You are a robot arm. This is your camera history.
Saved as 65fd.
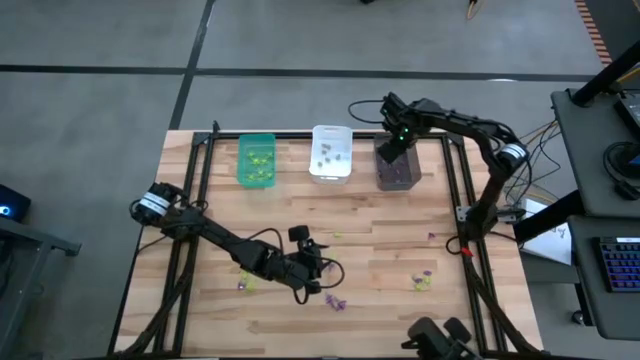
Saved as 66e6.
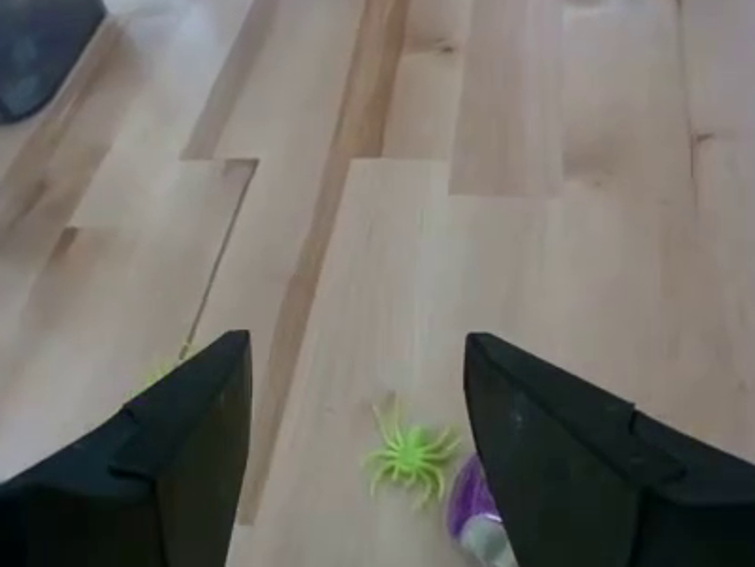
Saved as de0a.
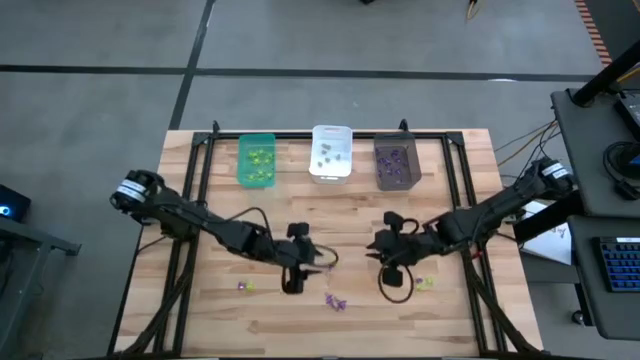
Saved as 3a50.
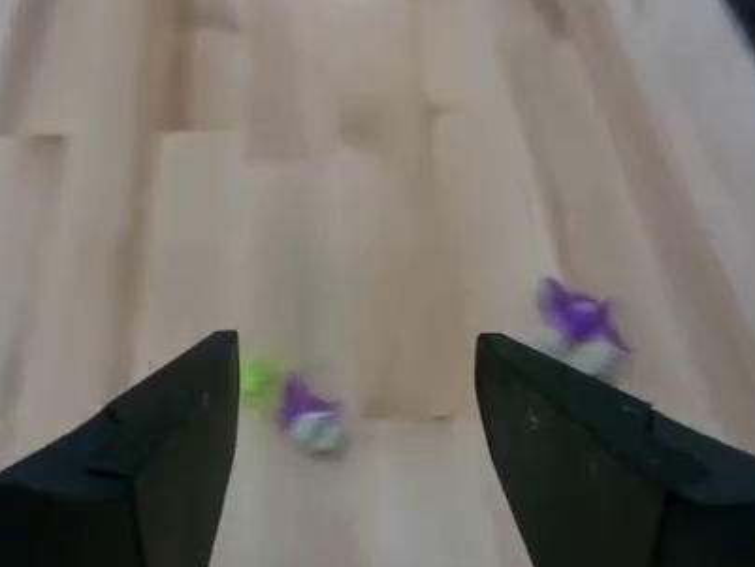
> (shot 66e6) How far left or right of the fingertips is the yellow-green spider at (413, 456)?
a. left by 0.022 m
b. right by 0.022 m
b
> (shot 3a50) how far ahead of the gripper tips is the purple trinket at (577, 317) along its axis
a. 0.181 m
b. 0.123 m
b
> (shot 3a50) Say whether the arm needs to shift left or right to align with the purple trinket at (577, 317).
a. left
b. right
b
